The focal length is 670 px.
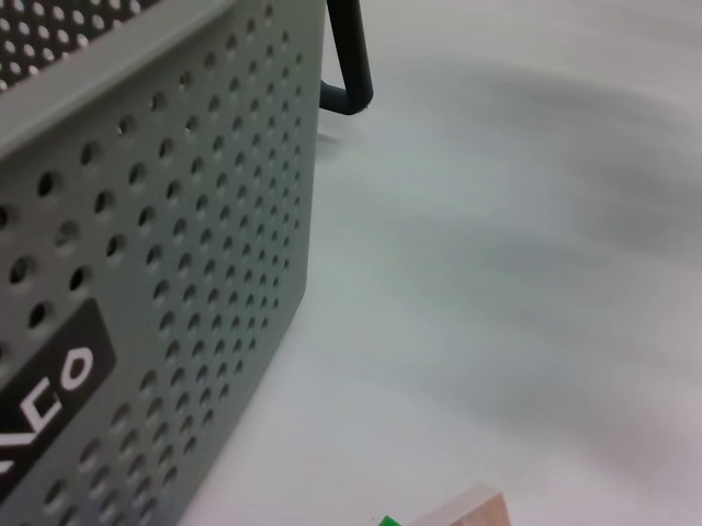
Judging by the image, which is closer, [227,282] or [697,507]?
[227,282]

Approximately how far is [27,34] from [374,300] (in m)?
0.193

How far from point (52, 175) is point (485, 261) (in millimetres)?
237

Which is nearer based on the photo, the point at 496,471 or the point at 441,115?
the point at 496,471

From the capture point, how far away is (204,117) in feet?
0.482

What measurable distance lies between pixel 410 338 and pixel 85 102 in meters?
0.199

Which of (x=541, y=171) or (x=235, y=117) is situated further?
(x=541, y=171)

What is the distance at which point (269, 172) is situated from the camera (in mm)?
193

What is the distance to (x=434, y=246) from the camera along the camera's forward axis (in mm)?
322

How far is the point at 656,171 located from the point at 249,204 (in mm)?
283

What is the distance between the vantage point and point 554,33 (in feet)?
1.713

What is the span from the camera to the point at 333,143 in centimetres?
38.8

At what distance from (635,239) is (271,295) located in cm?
20.1

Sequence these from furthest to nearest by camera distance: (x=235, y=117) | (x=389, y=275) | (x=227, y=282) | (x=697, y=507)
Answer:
(x=389, y=275) > (x=697, y=507) > (x=227, y=282) > (x=235, y=117)

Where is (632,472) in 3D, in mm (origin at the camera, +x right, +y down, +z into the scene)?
(100, 72, 234)

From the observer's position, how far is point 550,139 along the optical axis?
0.401 meters

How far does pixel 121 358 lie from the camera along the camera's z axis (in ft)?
0.461

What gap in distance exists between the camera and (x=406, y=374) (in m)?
0.263

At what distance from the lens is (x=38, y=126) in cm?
9.0

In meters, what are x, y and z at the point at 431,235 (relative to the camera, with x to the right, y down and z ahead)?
(0.043, -0.016, 0.328)

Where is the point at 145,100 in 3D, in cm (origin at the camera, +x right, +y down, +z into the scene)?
(-3.7, -3.1, 12.4)

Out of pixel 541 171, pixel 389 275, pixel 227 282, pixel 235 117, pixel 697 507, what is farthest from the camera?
pixel 541 171

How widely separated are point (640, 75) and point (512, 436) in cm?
33.6
